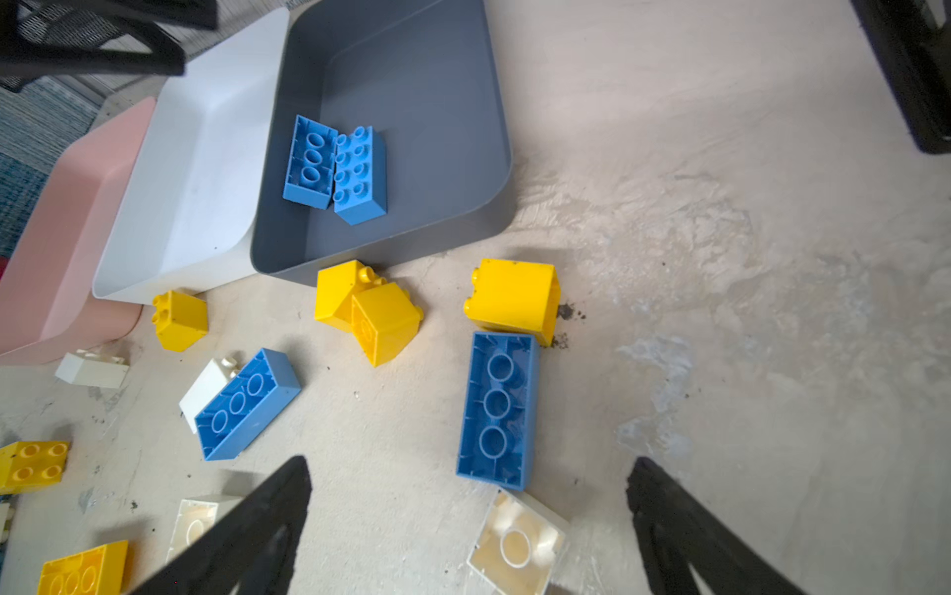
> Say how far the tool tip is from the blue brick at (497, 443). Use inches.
around 2.8 in
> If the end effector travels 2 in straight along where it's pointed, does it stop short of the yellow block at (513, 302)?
yes
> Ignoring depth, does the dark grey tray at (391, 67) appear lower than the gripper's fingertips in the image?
no
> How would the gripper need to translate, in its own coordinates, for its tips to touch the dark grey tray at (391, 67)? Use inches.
left 2.7 in, up 4.9 in, forward 11.9 in
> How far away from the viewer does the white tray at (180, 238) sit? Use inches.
around 13.3 in
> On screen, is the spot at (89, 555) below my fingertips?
yes
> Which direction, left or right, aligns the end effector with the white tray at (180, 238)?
left
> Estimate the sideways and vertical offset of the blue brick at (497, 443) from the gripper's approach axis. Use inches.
right 0.6 in, down 1.8 in
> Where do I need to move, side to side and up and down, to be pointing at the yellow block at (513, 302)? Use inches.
right 0.9 in, up 0.4 in
